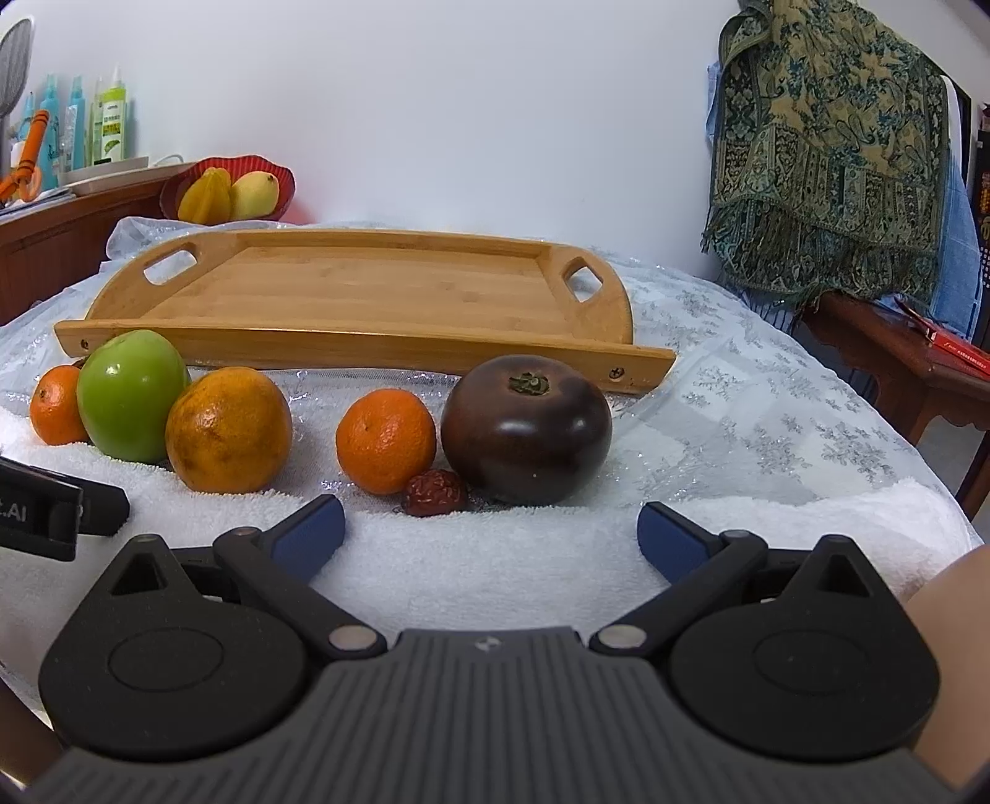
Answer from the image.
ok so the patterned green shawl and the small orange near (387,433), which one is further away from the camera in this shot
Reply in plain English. For the patterned green shawl versus the small orange near (387,433), the deeper object is the patterned green shawl.
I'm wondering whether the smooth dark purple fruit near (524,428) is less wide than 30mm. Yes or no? No
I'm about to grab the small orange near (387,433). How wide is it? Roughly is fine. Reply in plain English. The small orange near (387,433) has a width of 38mm.
